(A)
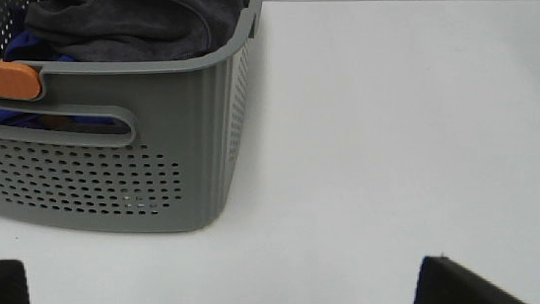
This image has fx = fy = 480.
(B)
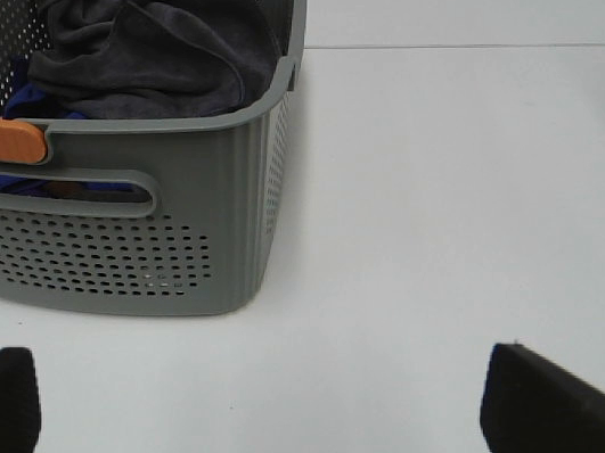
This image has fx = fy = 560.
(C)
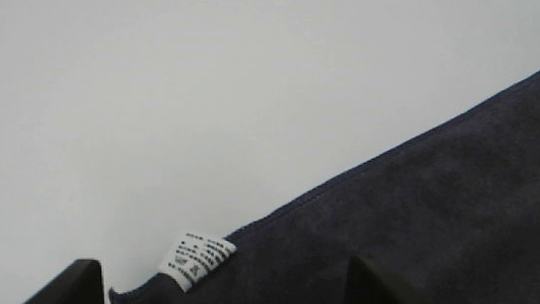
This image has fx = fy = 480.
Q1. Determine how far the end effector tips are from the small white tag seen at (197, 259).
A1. 0.096 metres

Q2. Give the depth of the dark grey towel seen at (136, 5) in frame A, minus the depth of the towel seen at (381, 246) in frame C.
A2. 0.269 metres

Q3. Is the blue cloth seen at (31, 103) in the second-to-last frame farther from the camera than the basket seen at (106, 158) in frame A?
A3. yep

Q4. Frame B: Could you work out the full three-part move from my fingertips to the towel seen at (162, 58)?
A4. 0.079 metres to the left, 0.045 metres up, 0.403 metres forward

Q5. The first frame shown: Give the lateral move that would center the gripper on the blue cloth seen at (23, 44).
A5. 0.194 metres to the left

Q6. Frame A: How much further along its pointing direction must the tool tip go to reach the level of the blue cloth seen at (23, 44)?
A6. 0.403 metres

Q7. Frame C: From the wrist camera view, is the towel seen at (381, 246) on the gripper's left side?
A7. nope

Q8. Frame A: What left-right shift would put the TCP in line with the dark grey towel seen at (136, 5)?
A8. 0.079 metres to the left

